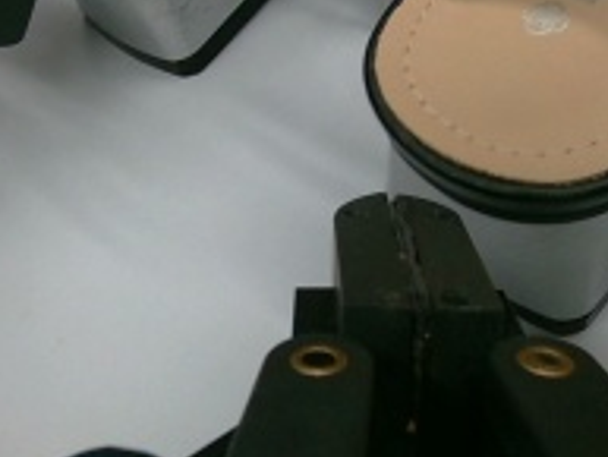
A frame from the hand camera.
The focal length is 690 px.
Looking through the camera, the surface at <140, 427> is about 14.3 cm away.
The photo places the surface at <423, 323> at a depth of 6.4 cm.
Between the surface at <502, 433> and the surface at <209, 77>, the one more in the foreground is the surface at <502, 433>.
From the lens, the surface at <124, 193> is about 17.1 cm away.
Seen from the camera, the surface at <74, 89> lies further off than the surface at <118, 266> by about 3.0 cm.
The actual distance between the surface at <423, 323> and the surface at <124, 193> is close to 12.2 cm.
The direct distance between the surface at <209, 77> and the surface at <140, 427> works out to 9.1 cm.
